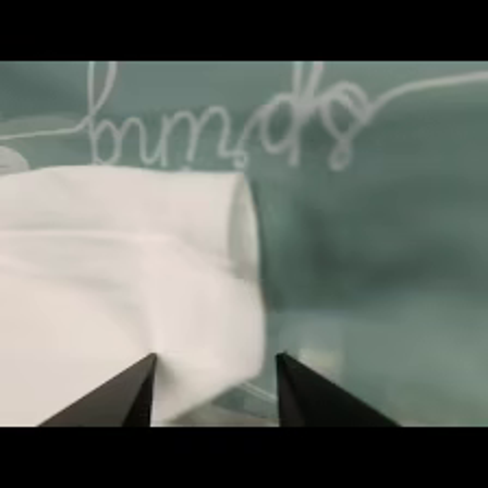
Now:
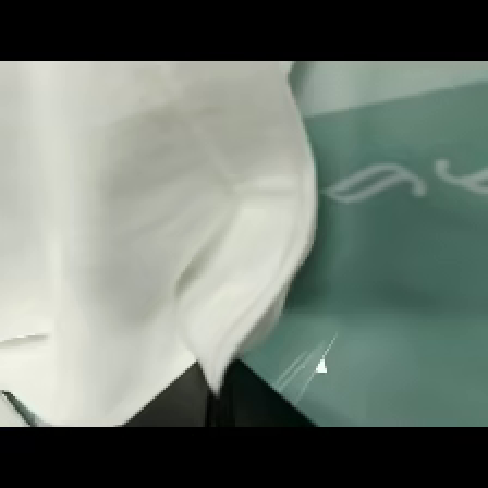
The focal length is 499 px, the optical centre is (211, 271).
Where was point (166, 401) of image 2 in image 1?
on the gripper
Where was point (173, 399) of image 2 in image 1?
on the gripper
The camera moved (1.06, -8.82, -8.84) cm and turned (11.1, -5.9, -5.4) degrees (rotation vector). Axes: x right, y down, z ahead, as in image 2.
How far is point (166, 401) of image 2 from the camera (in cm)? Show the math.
Same point in image 1: it moves with the camera, so can't triangulate
Depth by eye ≈ 14.4 cm
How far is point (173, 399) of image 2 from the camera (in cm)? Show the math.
Same point in image 1: it moves with the camera, so can't triangulate
Depth by eye ≈ 14.5 cm
